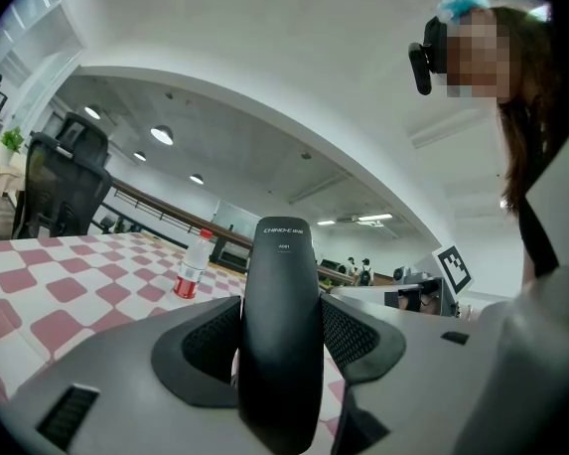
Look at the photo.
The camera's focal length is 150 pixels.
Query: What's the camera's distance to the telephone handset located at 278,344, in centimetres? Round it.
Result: 9 cm
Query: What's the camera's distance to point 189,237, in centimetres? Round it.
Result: 539 cm
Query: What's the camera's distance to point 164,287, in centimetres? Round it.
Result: 37 cm
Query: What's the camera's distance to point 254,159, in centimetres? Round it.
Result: 396 cm
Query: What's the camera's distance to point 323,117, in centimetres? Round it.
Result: 137 cm
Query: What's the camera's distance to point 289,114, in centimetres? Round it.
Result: 122 cm
